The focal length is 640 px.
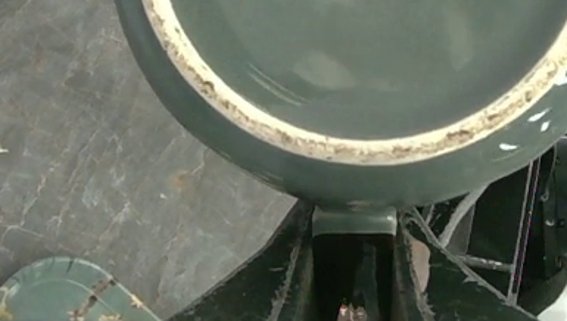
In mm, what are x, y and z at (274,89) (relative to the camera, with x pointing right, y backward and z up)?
(-1, -97, 11)

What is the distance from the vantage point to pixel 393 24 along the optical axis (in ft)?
0.307

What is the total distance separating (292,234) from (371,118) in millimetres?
31

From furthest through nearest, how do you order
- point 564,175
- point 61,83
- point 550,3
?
1. point 61,83
2. point 564,175
3. point 550,3

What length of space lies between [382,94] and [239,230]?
0.489 meters

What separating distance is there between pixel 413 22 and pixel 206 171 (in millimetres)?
494

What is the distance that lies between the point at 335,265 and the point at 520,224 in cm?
12.7

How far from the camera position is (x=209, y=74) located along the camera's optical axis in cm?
9.7

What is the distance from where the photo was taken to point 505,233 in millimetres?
215

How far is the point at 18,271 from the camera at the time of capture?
1.443ft

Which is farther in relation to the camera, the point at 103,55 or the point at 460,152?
the point at 103,55

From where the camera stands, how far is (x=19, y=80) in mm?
512

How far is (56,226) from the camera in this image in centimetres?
48.3

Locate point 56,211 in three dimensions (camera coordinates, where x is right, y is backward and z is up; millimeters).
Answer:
(-162, -487, -36)

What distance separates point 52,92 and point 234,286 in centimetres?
46.9

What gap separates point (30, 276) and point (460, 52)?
0.412 m

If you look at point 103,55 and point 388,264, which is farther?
point 103,55

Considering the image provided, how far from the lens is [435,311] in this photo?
0.081 meters

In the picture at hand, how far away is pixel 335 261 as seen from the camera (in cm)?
11.2

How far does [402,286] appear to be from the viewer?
9.0cm

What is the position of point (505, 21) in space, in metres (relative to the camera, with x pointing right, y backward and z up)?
(0.033, -0.090, 0.020)

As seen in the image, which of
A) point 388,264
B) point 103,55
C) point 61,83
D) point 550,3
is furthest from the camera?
point 103,55

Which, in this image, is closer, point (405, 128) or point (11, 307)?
point (405, 128)
